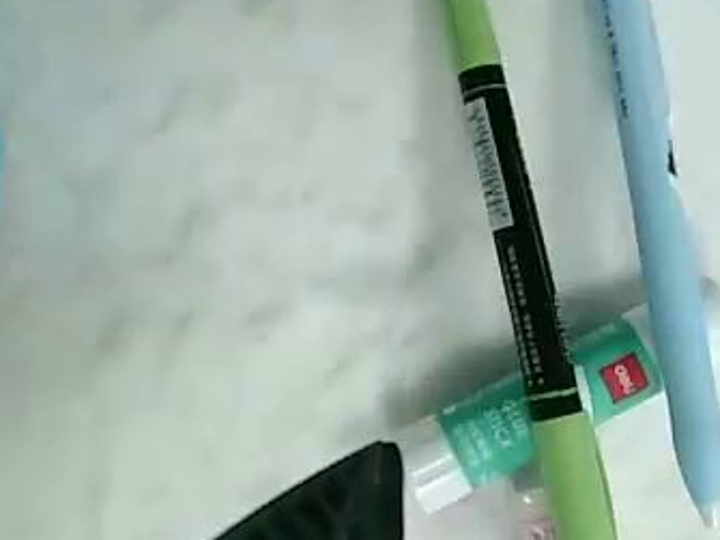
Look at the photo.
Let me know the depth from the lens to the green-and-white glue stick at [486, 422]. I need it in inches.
8.5
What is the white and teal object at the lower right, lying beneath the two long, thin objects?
It is a glue stick.
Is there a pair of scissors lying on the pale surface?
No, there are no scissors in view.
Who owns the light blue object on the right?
The photo can't tell.
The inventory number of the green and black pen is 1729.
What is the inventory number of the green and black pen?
Its inventory number is 1729.
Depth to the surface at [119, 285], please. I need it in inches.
9.0
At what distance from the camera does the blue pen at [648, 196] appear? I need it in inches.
8.6
